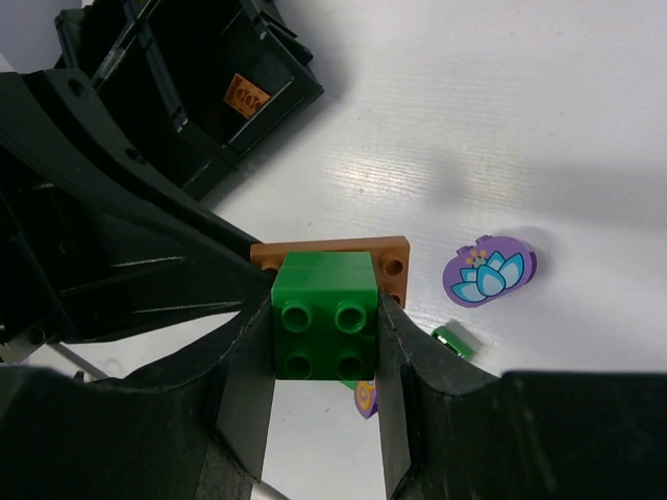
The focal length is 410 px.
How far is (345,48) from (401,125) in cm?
9.8

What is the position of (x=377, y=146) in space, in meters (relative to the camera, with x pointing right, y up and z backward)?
(0.032, 0.090, -0.361)

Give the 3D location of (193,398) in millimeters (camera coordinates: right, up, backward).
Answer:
(-22, -22, -61)

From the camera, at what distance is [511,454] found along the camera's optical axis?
0.113 ft

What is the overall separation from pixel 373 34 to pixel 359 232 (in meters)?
0.177

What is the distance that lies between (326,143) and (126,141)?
240mm

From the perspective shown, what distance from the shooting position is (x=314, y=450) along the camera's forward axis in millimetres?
399

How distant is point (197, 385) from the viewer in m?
0.064

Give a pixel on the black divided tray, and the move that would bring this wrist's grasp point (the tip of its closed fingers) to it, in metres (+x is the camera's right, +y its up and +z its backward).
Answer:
(198, 63), offset (-0.150, 0.219, -0.291)

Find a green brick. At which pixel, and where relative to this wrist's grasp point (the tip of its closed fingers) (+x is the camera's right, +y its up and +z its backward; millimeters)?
(325,303), offset (0, 1, 24)

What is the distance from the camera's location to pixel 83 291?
15.4cm

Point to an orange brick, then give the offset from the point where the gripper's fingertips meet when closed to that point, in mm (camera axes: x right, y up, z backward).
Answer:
(248,95), offset (-91, 177, -274)

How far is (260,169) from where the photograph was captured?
0.434 m

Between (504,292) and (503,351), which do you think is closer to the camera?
(504,292)

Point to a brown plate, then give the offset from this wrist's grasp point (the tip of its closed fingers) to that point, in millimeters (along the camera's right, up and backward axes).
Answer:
(394, 260), offset (26, 13, -14)

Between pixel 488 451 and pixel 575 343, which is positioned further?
pixel 575 343

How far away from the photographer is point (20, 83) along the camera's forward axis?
5.38 inches

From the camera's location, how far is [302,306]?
4.81 inches

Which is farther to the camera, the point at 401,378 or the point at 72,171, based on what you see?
the point at 72,171

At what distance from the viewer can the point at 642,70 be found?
0.261 m

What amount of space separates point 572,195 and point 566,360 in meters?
0.116
